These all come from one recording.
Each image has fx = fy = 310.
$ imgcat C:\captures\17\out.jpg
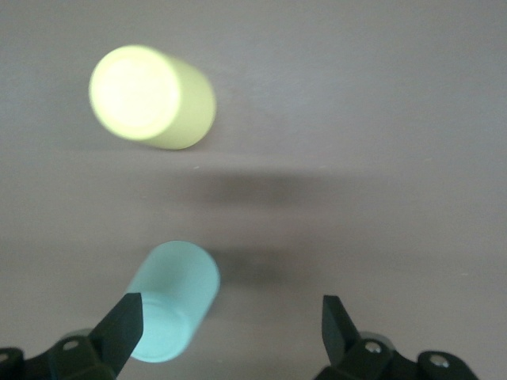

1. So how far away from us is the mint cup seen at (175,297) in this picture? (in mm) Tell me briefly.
Estimated at 218 mm.
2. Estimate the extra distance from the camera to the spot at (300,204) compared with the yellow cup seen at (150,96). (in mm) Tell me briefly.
Roughly 94 mm farther from the camera.
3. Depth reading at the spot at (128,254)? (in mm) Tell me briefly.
It's roughly 292 mm from the lens.
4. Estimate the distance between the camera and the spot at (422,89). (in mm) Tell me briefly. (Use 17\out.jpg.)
261 mm or so.
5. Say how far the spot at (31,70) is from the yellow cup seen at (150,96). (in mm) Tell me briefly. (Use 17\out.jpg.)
Straight line: 159 mm.
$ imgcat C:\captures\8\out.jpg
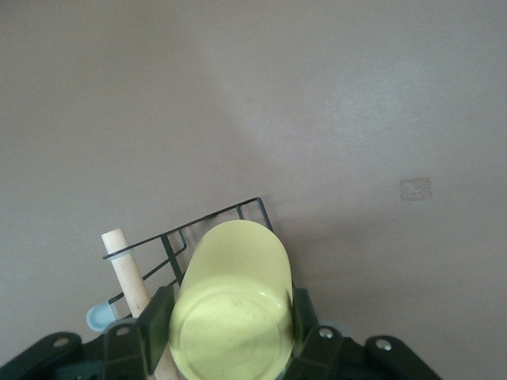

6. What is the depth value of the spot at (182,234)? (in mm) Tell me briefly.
It's about 378 mm away.
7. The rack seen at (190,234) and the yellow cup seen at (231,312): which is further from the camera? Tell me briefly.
The rack is the farther one.
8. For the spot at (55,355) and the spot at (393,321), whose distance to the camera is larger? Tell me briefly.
It would be the spot at (393,321).
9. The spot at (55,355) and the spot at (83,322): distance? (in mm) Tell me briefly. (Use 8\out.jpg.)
roughly 388 mm
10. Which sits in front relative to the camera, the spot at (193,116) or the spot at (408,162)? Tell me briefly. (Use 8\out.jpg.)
The spot at (408,162) is the nearer one.
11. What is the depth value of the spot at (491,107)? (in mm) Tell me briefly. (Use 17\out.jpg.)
That's 263 mm.
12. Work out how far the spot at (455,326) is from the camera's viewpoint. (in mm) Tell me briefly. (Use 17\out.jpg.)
298 mm or so.
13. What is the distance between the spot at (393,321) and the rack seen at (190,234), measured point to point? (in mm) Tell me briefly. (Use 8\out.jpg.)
Just about 248 mm.
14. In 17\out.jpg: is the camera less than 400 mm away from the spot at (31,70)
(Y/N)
Y
